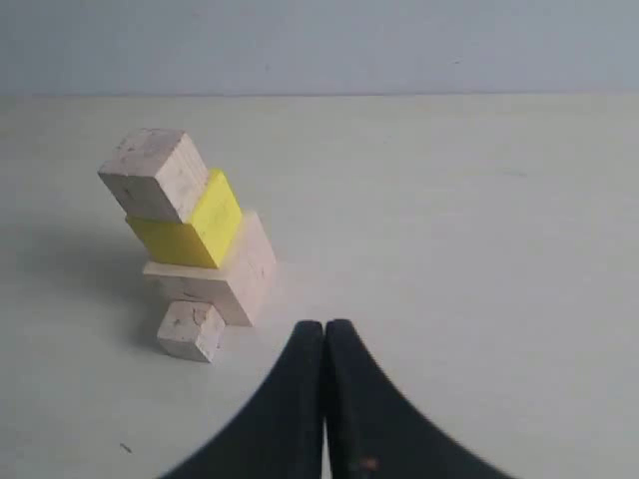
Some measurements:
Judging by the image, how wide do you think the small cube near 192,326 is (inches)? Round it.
Approximately 2 in
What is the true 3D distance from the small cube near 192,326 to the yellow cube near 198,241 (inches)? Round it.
Approximately 4 in
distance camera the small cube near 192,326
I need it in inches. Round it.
Approximately 17 in
